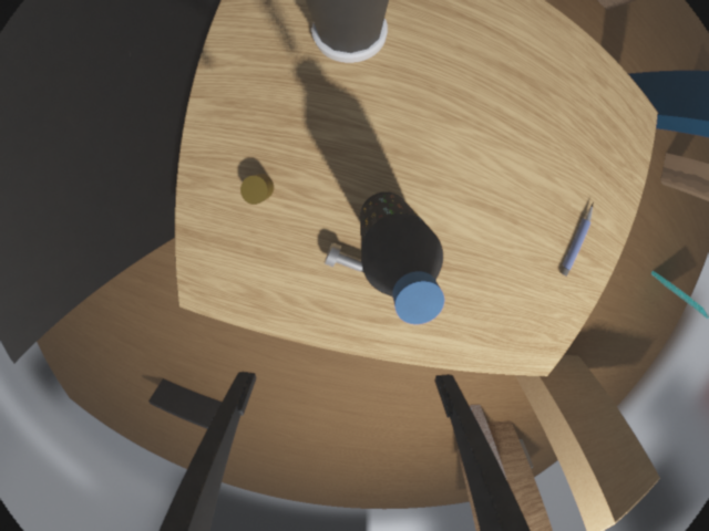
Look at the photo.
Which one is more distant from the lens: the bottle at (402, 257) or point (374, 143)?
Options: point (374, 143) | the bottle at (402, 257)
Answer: point (374, 143)
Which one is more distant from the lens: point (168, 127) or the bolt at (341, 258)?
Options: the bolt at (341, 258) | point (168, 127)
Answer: point (168, 127)
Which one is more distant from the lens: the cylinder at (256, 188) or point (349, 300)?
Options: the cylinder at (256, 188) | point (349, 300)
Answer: point (349, 300)
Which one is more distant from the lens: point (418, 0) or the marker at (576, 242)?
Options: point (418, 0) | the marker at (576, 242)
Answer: the marker at (576, 242)
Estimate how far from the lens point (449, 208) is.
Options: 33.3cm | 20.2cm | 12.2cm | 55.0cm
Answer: 33.3cm
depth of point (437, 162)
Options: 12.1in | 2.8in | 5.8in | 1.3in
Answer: 12.1in
